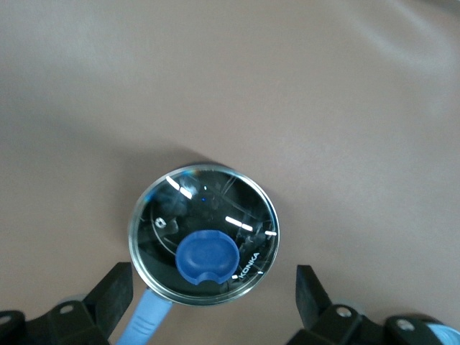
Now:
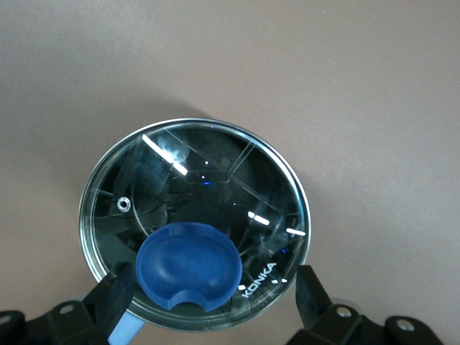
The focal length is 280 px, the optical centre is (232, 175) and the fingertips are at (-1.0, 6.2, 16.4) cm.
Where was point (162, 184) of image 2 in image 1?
[184, 208]
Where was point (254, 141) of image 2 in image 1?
[239, 176]
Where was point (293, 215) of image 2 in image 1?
[268, 221]
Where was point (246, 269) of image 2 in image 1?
[241, 257]
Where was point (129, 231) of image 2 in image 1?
[149, 240]
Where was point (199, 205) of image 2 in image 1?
[204, 219]
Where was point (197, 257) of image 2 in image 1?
[211, 251]
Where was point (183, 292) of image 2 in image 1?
[204, 274]
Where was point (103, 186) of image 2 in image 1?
[144, 212]
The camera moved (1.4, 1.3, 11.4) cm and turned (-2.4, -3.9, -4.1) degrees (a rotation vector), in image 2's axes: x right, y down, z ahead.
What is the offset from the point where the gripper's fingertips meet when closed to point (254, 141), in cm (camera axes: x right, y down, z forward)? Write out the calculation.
Same point in image 1: (239, 176)
Lens distortion: small
With the camera's turn undone = (239, 176) rotated by (2.4, 3.9, 4.1) degrees = (258, 165)
Parallax in y = 165 - 141 = 24 px
Pixels from centre = 165 - 175 = -10 px
Depth = (focal length × move down - pixels from centre × move ahead) / parallax = (280 × 1.3 - (-10) × 11.4) / 24 = (364 - (-114)) / 24 = 478 / 24 = 19.9 cm
Right of the camera = (x - centre x) × depth / focal length = (254 - 232) × 19.9 / 280 = 1.6 cm
Down from the camera = (y - centre y) × depth / focal length = (141 - 175) × 19.9 / 280 = -2.4 cm
Offset = (right, down, depth) - fingertips = (1.6, -2.4, 19.9) - (-1.0, 6.2, 16.4) = (2.6, -8.6, 3.5) cm
Between the fingers? no
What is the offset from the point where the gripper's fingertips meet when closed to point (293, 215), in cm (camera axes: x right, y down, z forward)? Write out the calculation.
Same point in image 1: (268, 221)
Lens distortion: small, but the shift is too small to rely on once the turn is undone
Depth by eye ≈ 21.3 cm
Right of the camera = (x - centre x) × depth / focal length = (293 - 232) × 21.3 / 280 = 4.6 cm
Down from the camera = (y - centre y) × depth / focal length = (215 - 175) × 21.3 / 280 = 3.0 cm
Offset = (right, down, depth) - fingertips = (4.6, 3.0, 21.3) - (-1.0, 6.2, 16.4) = (5.6, -3.2, 4.9) cm
Between the fingers? no
